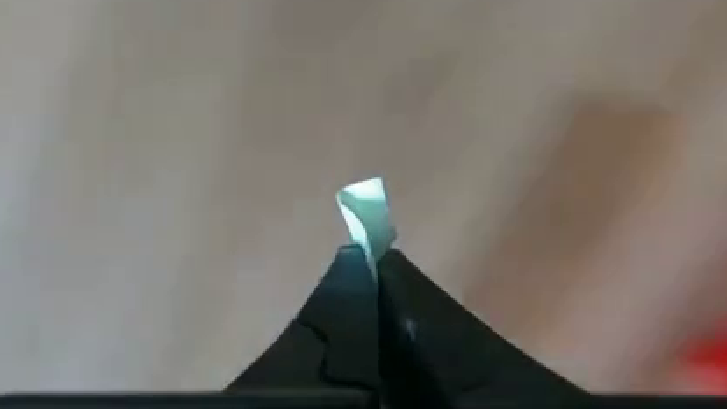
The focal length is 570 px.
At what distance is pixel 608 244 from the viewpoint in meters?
0.177

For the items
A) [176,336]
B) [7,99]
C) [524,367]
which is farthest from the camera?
[176,336]

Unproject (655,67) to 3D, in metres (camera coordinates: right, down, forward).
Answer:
(0.082, -0.039, 0.163)

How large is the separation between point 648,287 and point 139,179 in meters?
0.158

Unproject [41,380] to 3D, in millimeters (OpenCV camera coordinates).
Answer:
(-106, 58, 181)

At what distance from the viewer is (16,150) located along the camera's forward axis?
159 millimetres

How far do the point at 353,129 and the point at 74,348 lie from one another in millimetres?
114

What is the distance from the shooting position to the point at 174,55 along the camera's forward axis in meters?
0.154

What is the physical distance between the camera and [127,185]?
16.4 cm

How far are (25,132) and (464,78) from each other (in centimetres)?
12.7

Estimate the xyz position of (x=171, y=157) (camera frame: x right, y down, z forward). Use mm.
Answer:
(-56, -14, 163)

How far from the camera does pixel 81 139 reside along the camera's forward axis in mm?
160

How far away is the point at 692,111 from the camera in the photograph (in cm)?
16.7

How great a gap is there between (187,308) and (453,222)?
0.087m

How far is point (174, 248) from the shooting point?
17.1cm

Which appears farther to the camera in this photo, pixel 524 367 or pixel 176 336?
pixel 176 336

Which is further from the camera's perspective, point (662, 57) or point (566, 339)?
point (566, 339)

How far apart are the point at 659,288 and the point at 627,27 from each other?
81 mm

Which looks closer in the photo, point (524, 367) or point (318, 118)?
point (524, 367)

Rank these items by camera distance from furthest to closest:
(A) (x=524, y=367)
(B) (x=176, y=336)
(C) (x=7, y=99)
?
(B) (x=176, y=336), (C) (x=7, y=99), (A) (x=524, y=367)

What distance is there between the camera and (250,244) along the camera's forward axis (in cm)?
17.2

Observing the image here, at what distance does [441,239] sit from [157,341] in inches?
3.76

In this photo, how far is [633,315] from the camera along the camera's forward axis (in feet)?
0.605
